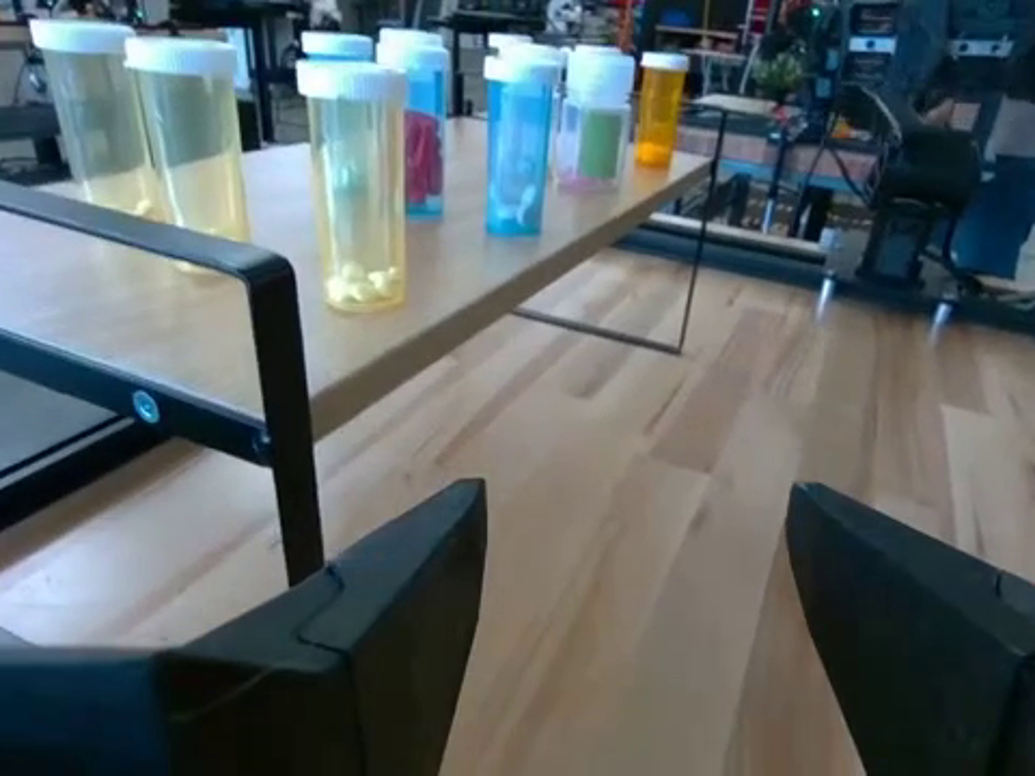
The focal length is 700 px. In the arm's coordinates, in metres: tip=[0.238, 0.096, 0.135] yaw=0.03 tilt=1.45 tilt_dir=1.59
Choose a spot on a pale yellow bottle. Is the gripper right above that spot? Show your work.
Pale yellow bottle: pixel (354, 89)
Spot straight below the gripper: below the picture
Offset right in the picture ≈ -0.069 m
Offset up in the picture ≈ 0.090 m
Picture right, in the arm's axes = (cos(yaw), sin(yaw)) = (cos(0.03), sin(0.03)) = (1.000, 0.030)
Picture up, in the arm's axes = (-sin(yaw), cos(yaw)) = (-0.030, 1.000)
Move = offset right · picture right + offset up · picture up = -0.069 · (1.000, 0.030) + 0.090 · (-0.030, 1.000) = (-0.072, 0.088) m
New position = tip + move = (0.238, 0.096) + (-0.072, 0.088) = (0.166, 0.184) m
Length of the move = √((-0.072)² + 0.088²) = 0.114 m
Lined up (within 0.02 m)? 0.114 ≥ 0.02, so no
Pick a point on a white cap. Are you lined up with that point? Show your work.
White cap: pixel (158, 54)
Spot straight below the gripper: below the picture
Offset right in the picture ≈ -0.126 m
Offset up in the picture ≈ 0.109 m
Picture right, in the arm's axes = (cos(yaw), sin(yaw)) = (cos(0.03), sin(0.03)) = (1.000, 0.030)
Picture up, in the arm's axes = (-sin(yaw), cos(yaw)) = (-0.030, 1.000)
Move = offset right · picture right + offset up · picture up = -0.126 · (1.000, 0.030) + 0.109 · (-0.030, 1.000) = (-0.129, 0.105) m
New position = tip + move = (0.238, 0.096) + (-0.129, 0.105) = (0.109, 0.201) m
Length of the move = √((-0.129)² + 0.105²) = 0.166 m
Lined up (within 0.02 m)? 0.166 ≥ 0.02, so no
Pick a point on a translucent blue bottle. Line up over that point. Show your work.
Translucent blue bottle: pixel (522, 78)
Spot straight below the gripper: below the picture
Offset right in the picture ≈ -0.038 m
Offset up in the picture ≈ 0.181 m
Picture right, in the arm's axes = (cos(yaw), sin(yaw)) = (cos(0.03), sin(0.03)) = (1.000, 0.030)
Picture up, in the arm's axes = (-sin(yaw), cos(yaw)) = (-0.030, 1.000)
Move = offset right · picture right + offset up · picture up = -0.038 · (1.000, 0.030) + 0.181 · (-0.030, 1.000) = (-0.043, 0.180) m
New position = tip + move = (0.238, 0.096) + (-0.043, 0.180) = (0.195, 0.276) m
Length of the move = √((-0.043)² + 0.180²) = 0.185 m
Already lined up (within 0.02 m)? 0.185 ≥ 0.02, so no
